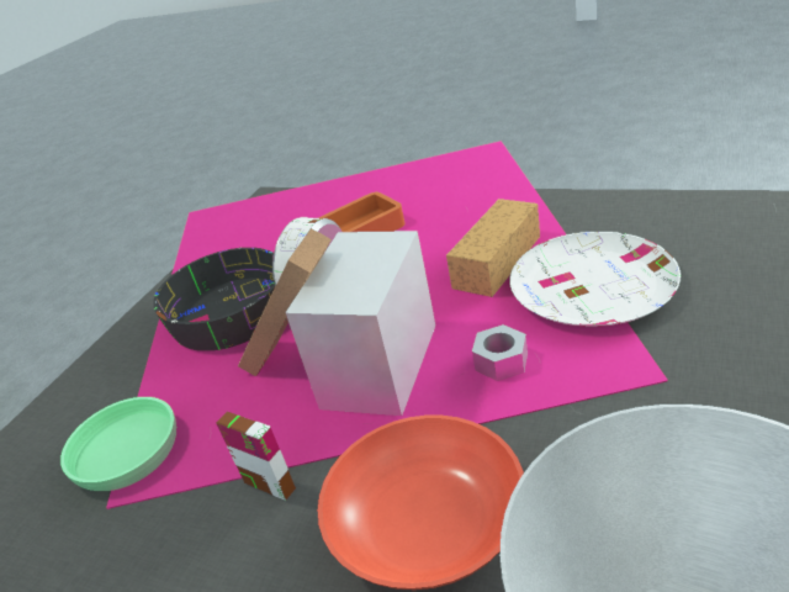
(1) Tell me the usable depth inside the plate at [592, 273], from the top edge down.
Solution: about 1.0 centimeters
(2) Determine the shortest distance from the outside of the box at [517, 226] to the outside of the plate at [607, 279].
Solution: about 0.6 centimeters
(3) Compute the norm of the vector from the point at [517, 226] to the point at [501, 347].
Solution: about 13.7 centimeters
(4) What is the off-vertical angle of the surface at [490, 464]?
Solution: about 44 degrees
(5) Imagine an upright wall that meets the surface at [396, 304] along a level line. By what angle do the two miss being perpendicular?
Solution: about 90 degrees
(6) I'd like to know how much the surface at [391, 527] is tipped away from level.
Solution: about 0 degrees
